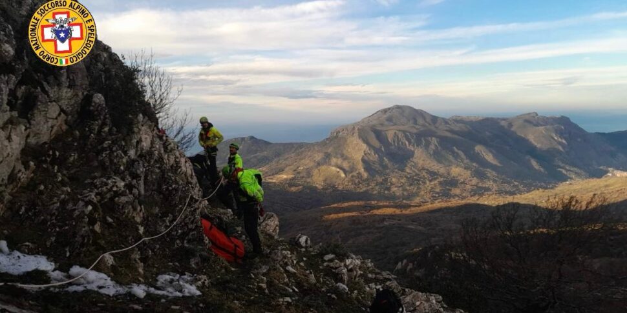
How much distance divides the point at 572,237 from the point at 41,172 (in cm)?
3268

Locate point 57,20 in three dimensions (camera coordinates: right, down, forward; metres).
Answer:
(-7.93, -4.21, 10.65)

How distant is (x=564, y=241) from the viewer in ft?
86.1

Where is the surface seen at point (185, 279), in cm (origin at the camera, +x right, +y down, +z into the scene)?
(-343, 328, 919)

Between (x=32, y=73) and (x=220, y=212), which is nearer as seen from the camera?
(x=32, y=73)

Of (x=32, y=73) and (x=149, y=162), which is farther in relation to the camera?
(x=149, y=162)

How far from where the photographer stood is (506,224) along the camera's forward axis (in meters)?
30.9

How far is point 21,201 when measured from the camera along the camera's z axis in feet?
26.3

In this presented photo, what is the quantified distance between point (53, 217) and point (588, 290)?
3061 centimetres

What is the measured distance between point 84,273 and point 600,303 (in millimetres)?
30496

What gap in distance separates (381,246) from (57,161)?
7456 centimetres

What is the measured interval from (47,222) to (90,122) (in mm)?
3784

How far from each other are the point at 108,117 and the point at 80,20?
10.4 feet

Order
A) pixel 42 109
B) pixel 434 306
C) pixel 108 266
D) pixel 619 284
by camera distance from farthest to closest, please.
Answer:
1. pixel 619 284
2. pixel 434 306
3. pixel 42 109
4. pixel 108 266

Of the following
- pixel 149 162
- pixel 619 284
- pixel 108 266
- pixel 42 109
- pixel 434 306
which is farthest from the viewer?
pixel 619 284

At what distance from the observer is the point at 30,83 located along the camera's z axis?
9617 millimetres

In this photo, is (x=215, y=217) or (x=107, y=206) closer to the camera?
(x=107, y=206)

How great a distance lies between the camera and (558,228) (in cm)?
2750

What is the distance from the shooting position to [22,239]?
752 cm

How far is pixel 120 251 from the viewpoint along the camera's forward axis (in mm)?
8523

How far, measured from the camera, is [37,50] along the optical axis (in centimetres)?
1023

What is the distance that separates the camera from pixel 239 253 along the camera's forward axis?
1187 cm

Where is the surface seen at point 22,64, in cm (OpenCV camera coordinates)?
(-813, -256, 959)
